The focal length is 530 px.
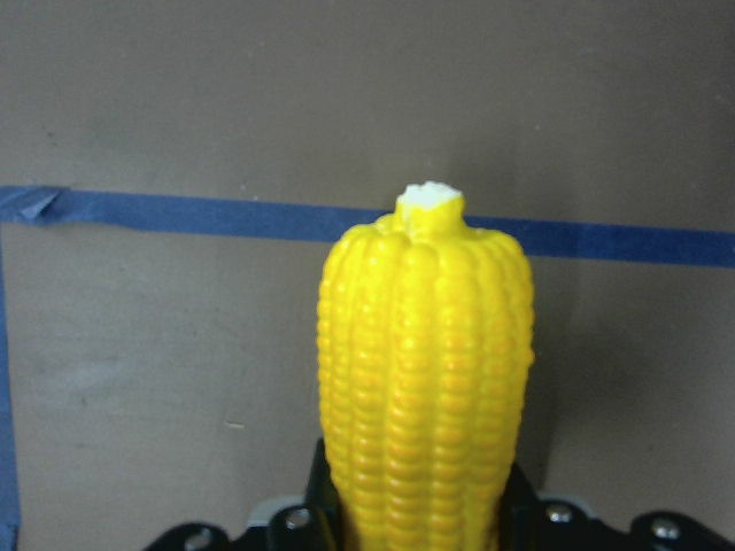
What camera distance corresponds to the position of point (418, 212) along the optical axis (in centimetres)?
11.2

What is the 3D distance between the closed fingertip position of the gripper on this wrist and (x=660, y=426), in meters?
0.077

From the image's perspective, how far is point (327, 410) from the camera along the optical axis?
0.400ft

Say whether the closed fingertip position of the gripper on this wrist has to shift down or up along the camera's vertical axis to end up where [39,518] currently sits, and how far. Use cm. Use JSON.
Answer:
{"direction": "down", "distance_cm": 1.9}

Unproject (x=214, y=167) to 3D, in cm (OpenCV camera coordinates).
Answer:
(-4.2, -3.0, 14.4)

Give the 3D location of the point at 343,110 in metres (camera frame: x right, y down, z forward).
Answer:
(-0.007, -0.044, 0.141)

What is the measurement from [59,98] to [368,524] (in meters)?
0.132

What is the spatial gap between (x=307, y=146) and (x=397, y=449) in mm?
81

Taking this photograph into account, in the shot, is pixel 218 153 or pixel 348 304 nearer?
pixel 348 304

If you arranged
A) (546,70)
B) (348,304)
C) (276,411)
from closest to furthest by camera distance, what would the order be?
1. (348,304)
2. (546,70)
3. (276,411)

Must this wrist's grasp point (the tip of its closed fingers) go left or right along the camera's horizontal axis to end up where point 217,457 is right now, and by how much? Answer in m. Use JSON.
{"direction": "left", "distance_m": 0.059}

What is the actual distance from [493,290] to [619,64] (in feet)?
0.255

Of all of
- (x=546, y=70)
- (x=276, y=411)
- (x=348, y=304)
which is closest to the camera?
(x=348, y=304)

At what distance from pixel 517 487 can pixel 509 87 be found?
10.0 centimetres

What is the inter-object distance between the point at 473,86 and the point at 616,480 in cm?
12.6

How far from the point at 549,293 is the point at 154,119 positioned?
0.388 ft

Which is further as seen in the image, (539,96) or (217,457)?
(217,457)

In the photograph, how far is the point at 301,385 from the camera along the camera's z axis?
0.158m

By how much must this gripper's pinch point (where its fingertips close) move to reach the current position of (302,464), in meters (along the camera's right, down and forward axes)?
(-0.033, 0.000, 0.004)

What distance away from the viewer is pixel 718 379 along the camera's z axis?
0.158 meters

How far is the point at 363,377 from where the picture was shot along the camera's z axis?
0.357ft

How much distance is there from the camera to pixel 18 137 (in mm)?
142

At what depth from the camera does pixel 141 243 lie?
0.488 ft

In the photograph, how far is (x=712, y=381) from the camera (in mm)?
158

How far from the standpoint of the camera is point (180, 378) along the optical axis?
0.517 feet

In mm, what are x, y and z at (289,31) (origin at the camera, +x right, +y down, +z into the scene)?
(-20, -63, 137)
